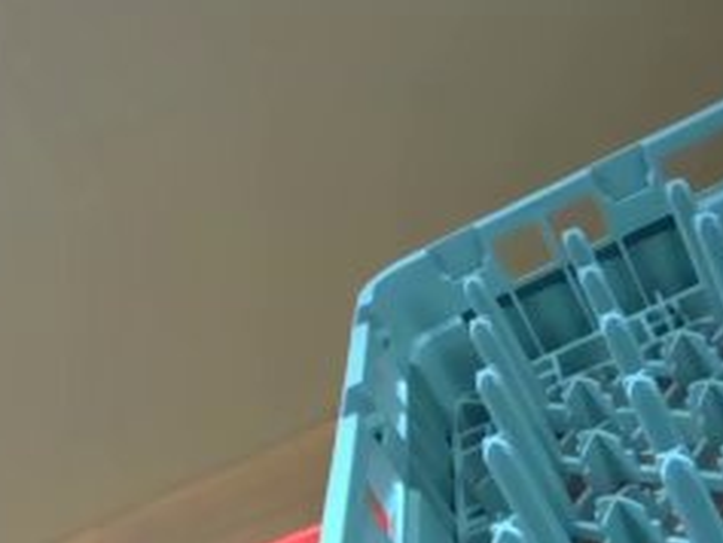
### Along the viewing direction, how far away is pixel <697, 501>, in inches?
13.0 inches.

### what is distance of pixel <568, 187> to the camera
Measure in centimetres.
50.7 centimetres.

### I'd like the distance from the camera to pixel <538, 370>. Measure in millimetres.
501 millimetres.

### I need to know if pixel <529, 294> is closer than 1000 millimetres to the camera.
Yep.

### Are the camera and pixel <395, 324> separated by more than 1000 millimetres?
Nope.

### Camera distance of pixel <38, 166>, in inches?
24.3 inches.

